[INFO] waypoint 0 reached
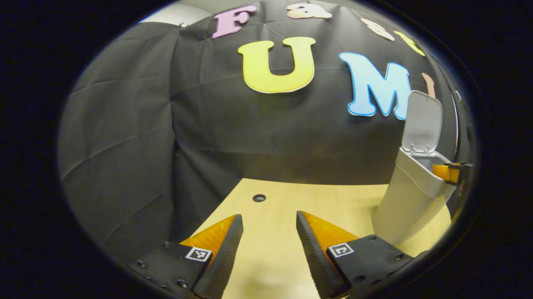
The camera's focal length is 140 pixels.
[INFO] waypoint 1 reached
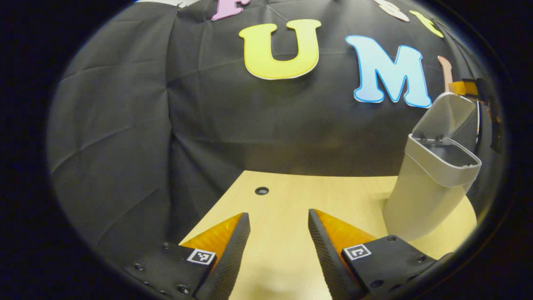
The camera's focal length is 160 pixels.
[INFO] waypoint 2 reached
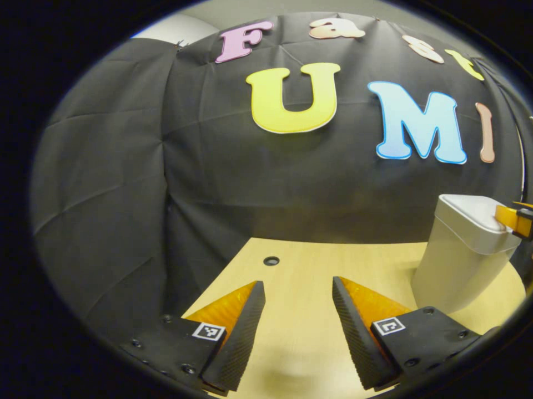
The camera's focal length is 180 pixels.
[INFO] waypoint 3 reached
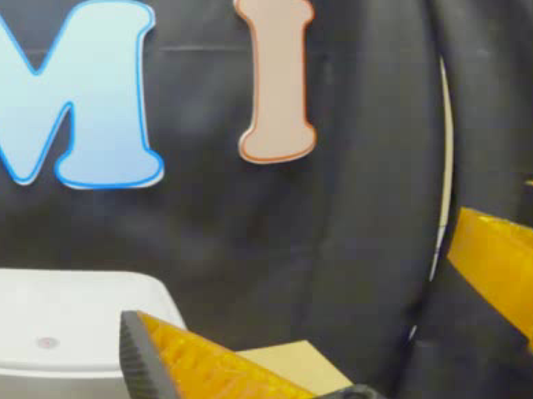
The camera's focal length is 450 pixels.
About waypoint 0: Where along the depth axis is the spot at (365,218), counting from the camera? About 15.0 in
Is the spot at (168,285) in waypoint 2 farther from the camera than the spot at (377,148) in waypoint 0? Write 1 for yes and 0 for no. 1
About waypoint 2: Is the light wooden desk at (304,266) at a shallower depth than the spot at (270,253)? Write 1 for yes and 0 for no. 1
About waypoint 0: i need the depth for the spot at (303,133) About 22.9 in
